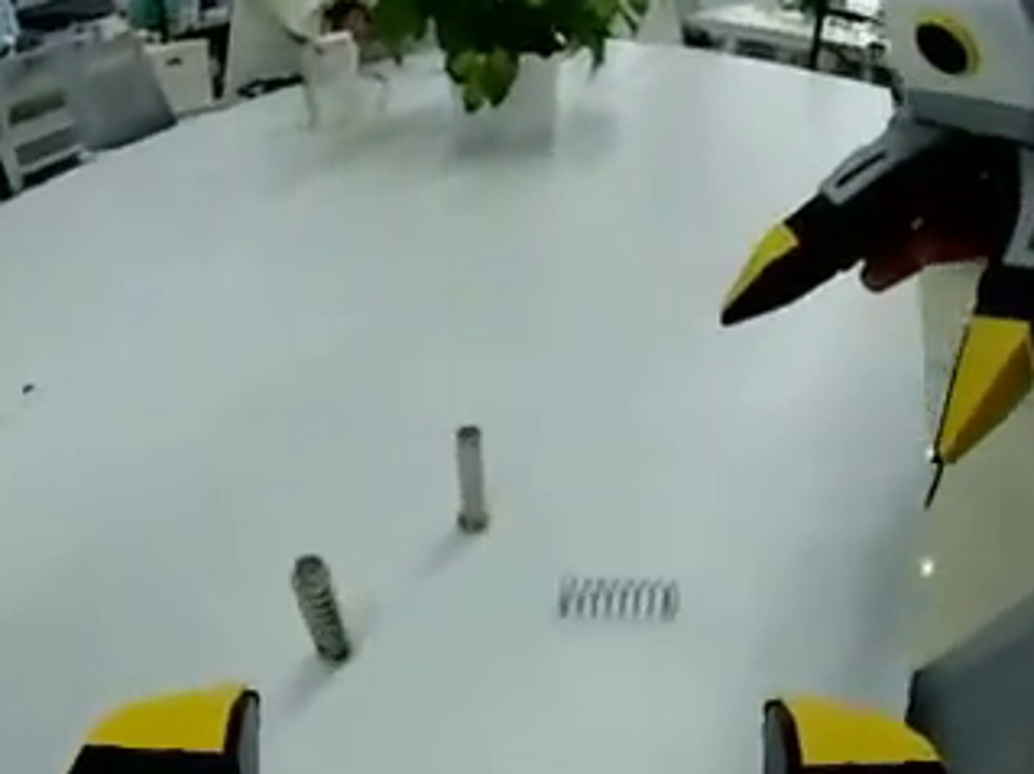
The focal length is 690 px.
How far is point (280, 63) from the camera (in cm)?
136.7
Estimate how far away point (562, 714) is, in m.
0.25
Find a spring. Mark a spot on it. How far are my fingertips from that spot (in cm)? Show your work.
Where the fingertips would meet: pixel (543, 711), depth: about 11.6 cm
Spring: pixel (646, 600), depth: about 29.5 cm
Forward = object depth - fingertip depth = 29.5 - 11.6 = 17.9 cm
Right of the fingertips: about 5.1 cm
Down from the fingertips: about 3.6 cm
Total distance = sqrt(forward^2 + right^2 + down^2) = sqrt(17.9^2 + 5.1^2 + 3.6^2) = 19.0 cm
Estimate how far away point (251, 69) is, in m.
1.39
